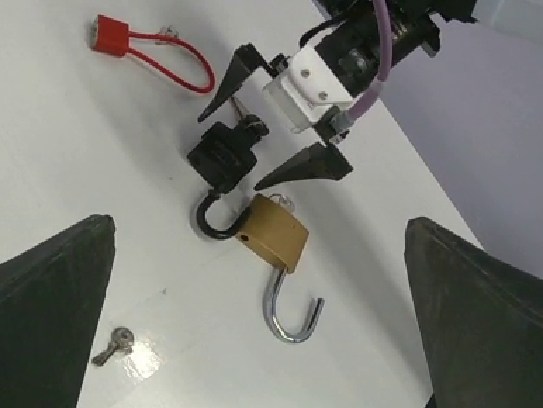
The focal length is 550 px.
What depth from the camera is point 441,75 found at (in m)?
0.795

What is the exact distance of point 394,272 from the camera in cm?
63.3

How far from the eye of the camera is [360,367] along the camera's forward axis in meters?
0.536

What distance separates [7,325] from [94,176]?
0.372 m

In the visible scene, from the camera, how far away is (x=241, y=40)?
65.1cm

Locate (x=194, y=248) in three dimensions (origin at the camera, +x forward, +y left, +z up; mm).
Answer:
(477, 66, -37)

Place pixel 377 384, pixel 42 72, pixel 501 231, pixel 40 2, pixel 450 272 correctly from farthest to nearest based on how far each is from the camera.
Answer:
pixel 501 231
pixel 377 384
pixel 40 2
pixel 42 72
pixel 450 272

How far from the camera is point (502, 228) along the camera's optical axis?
82.4 centimetres

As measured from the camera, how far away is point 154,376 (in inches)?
15.98

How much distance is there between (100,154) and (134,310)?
0.440 feet

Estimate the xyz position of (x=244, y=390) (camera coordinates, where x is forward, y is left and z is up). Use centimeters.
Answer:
(44.6, 2.2, -14.7)

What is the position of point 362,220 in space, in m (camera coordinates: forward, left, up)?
(0.638, -0.105, -0.018)

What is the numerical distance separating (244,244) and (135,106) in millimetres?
163

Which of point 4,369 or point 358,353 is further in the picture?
point 358,353

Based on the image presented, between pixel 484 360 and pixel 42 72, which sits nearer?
pixel 484 360

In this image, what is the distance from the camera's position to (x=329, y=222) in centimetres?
60.2

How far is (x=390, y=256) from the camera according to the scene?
64.0 centimetres

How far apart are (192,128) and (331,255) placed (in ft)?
0.638

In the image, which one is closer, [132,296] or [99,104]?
[132,296]

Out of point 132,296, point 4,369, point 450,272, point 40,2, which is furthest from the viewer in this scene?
point 40,2

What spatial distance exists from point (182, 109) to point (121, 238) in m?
0.163

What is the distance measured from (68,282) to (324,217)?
0.492 m

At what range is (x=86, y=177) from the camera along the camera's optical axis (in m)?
0.441
